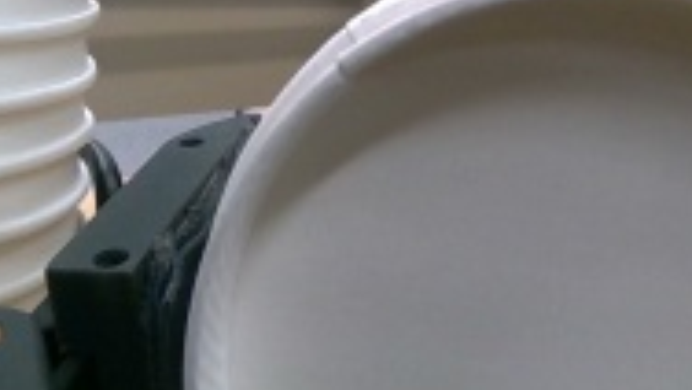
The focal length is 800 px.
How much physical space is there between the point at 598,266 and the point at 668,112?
0.055ft

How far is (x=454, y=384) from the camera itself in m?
0.08

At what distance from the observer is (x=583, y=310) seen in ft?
0.25

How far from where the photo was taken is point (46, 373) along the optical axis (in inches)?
2.81

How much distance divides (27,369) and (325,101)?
0.111 ft

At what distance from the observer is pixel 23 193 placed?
0.18m

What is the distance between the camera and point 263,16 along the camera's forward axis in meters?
1.86

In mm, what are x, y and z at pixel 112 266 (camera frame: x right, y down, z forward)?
(-22, 7, 80)

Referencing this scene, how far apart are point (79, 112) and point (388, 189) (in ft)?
0.43

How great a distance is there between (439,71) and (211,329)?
0.109ft

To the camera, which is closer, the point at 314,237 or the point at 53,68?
the point at 314,237

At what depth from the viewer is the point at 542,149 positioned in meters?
0.08

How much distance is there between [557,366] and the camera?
0.08m

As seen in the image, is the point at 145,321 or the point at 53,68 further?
the point at 53,68

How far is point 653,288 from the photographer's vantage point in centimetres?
7.6

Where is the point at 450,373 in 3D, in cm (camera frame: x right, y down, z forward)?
(1.1, 1.8, 8.0)

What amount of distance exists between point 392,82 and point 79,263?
0.03 m

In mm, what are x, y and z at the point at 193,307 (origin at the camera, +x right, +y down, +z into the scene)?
(-14, 11, 79)

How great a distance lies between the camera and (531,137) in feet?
0.25
